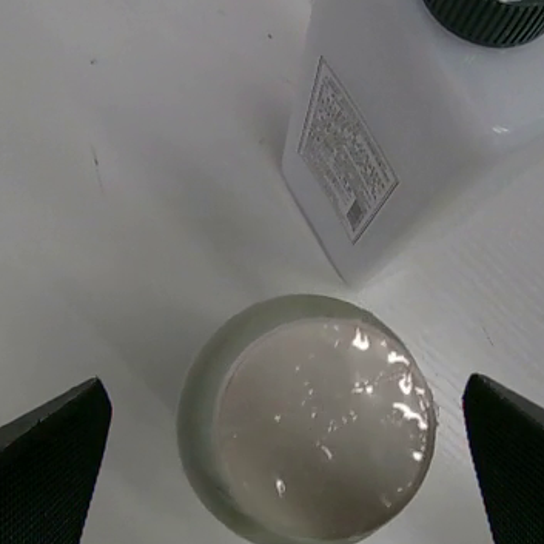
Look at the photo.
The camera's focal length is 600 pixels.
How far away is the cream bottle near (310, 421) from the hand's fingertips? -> That's about 23 mm.
